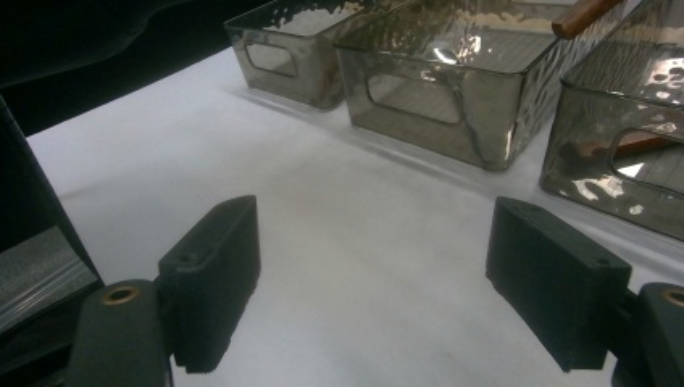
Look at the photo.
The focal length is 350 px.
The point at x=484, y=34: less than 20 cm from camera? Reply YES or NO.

NO

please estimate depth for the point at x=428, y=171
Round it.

27 cm

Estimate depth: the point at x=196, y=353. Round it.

7 cm

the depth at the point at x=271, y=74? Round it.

39 cm

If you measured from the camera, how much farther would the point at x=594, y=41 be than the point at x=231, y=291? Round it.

22 cm

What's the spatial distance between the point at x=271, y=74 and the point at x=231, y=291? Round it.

35 cm

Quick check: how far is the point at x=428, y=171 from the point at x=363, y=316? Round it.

13 cm

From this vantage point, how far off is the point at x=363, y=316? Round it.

19 cm

